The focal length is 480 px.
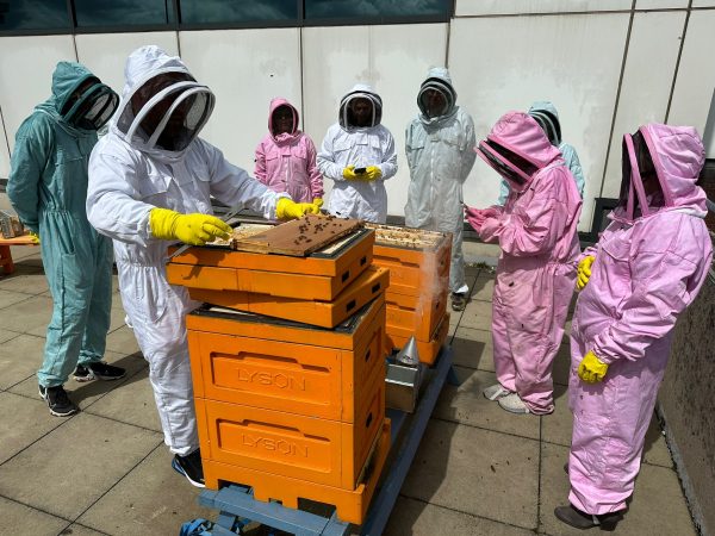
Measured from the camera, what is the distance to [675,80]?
5355mm

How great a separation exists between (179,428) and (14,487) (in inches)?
43.4

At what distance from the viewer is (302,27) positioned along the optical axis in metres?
6.41

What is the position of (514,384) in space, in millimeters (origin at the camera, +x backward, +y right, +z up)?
(-3656, 1191, -883)

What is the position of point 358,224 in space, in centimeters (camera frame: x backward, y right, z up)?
(-228, 0, 21)

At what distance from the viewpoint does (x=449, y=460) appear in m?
3.06

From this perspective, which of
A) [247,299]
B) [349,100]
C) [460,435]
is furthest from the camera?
[349,100]

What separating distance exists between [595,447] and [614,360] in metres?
0.57

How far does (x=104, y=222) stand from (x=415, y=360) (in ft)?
6.22

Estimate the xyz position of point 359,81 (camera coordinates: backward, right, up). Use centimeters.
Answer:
(-638, 2, 248)

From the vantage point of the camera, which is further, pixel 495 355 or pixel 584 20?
pixel 584 20

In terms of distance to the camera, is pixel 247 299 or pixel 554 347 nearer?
pixel 247 299

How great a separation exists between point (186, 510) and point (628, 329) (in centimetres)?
246

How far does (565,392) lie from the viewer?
3.81 metres

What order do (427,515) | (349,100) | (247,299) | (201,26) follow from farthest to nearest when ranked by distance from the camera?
(201,26) → (349,100) → (427,515) → (247,299)

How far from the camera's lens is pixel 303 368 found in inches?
75.7

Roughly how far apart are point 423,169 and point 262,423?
3706mm

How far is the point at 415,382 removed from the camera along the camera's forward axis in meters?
2.87

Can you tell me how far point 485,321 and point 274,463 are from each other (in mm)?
3457

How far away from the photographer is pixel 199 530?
7.54 feet

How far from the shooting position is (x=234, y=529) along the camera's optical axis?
227 cm

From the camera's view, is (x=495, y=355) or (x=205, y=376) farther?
(x=495, y=355)

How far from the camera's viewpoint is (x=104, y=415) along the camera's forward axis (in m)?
3.49
